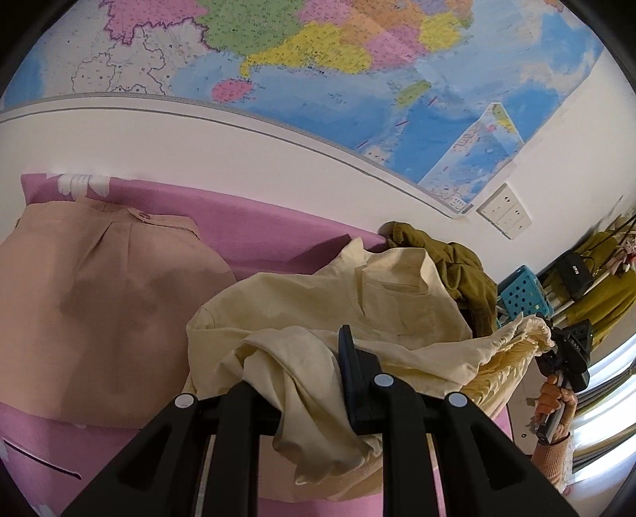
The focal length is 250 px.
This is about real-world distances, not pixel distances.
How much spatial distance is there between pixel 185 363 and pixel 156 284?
0.076m

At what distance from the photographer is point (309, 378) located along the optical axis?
8.1 cm

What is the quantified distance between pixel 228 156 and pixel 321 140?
0.350 ft

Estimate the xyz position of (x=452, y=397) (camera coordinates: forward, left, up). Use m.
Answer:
(0.065, -0.045, -0.043)

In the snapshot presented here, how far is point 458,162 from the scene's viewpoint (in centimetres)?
29.3

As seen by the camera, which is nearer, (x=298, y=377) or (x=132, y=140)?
(x=298, y=377)

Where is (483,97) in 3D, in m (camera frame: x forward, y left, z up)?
(0.196, -0.205, 0.215)

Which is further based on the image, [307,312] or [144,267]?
[307,312]

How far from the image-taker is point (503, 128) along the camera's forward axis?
0.771 ft

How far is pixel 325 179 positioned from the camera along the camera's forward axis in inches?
11.72

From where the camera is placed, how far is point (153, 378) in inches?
5.82

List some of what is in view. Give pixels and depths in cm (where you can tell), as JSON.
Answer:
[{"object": "cream jacket", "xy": [330, 310], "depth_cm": 27.1}, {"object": "folded peach garment", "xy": [92, 302]}, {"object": "blue crate", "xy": [525, 298], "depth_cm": 68.4}, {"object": "pink bed sheet", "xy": [278, 223], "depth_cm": 32.4}, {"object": "wall map", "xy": [318, 60], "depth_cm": 16.5}]

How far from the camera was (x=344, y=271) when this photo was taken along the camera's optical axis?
1.043ft

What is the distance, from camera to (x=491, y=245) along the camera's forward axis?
521 millimetres

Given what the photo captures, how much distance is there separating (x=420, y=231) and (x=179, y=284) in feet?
1.238

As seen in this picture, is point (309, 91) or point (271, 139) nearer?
point (309, 91)

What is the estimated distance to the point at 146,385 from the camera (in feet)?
0.463

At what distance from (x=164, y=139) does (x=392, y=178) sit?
0.952ft
